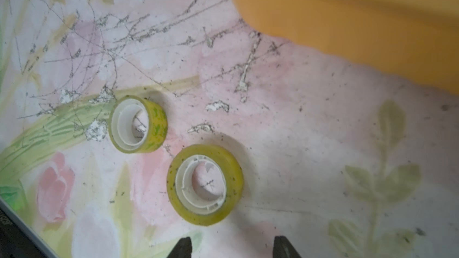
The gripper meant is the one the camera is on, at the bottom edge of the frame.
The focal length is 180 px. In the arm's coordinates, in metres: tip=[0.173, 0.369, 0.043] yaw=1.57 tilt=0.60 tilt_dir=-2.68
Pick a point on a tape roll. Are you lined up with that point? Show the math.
Tape roll: at (201, 211)
Spot straight below the gripper: (243, 227)
Gap right in the picture ~ -0.023 m
Gap up in the picture ~ 0.012 m
Picture right, in the arm's axes = (cos(yaw), sin(yaw)) = (cos(1.57), sin(1.57)) = (0.001, 1.000)
Picture up, in the arm's axes = (-sin(yaw), cos(yaw)) = (-1.000, 0.001)
Move = gap right * picture right + gap up * picture up = -0.023 * (0.001, 1.000) + 0.012 * (-1.000, 0.001) = (-0.012, -0.023) m
Target = tip + move = (0.173, 0.369) + (-0.012, -0.023) = (0.161, 0.346) m
Distance to move = sqrt((-0.012)**2 + (-0.023)**2) = 0.026 m
Lined up (within 0.02 m)? 0.026 >= 0.02, so no
